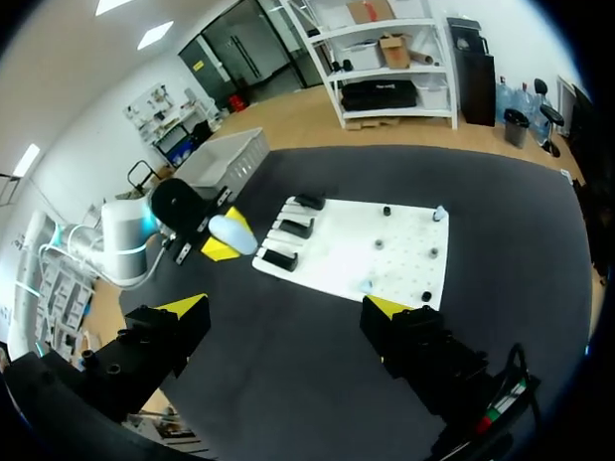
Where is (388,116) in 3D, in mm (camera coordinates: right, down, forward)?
(809, -1092, 1720)

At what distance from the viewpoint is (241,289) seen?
33.6cm

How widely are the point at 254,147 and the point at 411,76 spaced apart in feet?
6.20

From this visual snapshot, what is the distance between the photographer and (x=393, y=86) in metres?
1.48

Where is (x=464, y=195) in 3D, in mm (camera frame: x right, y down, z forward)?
(263, -56, 276)

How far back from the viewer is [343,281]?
0.28 metres

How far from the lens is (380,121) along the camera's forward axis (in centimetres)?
173.2

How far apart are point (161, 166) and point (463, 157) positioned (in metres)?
4.56

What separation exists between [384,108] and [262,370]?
82.73 inches

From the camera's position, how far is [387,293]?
245 millimetres

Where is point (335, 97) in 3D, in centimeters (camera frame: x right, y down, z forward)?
(28.6, -126.4, 171.7)

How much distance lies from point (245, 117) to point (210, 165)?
3.51 metres

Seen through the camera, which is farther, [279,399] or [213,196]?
[213,196]

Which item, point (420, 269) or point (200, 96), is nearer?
point (420, 269)

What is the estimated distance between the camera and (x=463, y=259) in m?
0.23

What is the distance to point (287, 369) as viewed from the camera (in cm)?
23.4

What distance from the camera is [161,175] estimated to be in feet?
10.58

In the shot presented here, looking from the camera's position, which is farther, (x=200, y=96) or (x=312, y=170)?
(x=200, y=96)

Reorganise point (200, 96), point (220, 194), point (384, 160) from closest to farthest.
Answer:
point (220, 194), point (384, 160), point (200, 96)

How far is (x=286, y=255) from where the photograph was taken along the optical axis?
0.34 m

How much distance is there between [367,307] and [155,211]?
27.9 cm

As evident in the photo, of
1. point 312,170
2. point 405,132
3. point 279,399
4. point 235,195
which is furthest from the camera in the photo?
point 405,132

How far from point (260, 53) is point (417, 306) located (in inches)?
170.10
